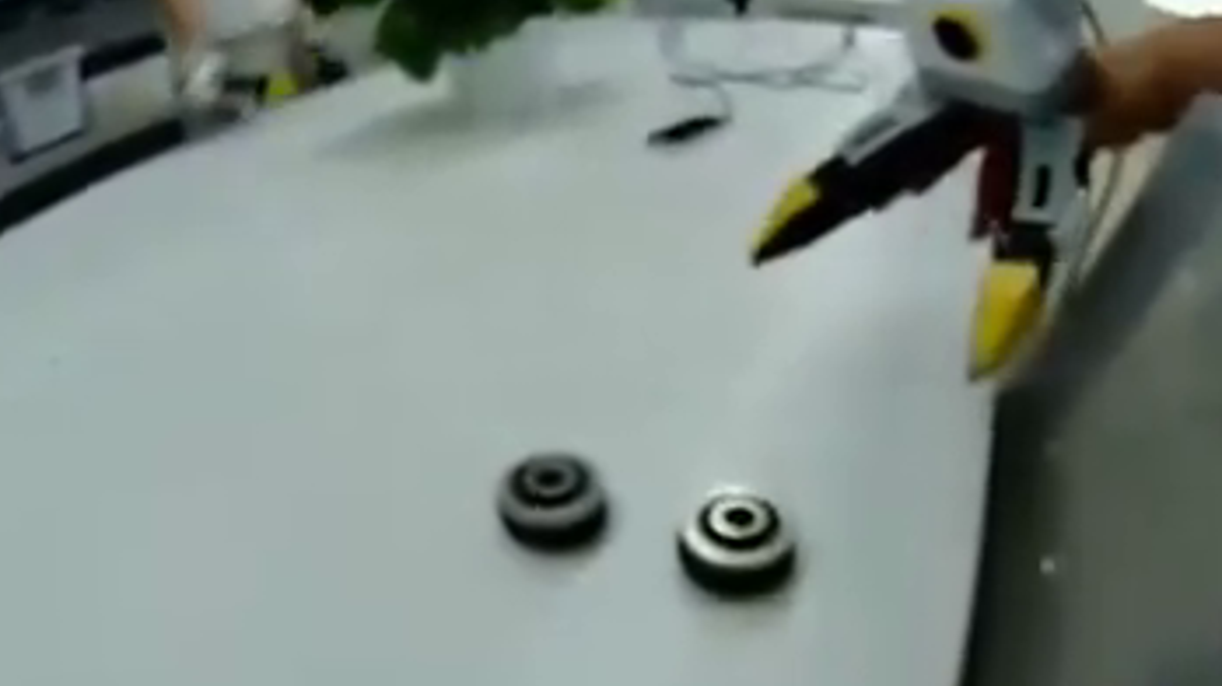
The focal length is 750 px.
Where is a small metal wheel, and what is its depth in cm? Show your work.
Position in the image: (547, 495)
Endpoints: (498, 504), (607, 504)
Size in pixels = 607 - 498 = 109 px
Actual size ≈ 4.1 cm
Depth = focal length · actual size / size in pixels = 750 · 4.1 / 109 = 28.2 cm
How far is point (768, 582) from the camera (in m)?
0.257
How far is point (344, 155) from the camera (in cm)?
82.6
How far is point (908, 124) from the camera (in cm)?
31.7
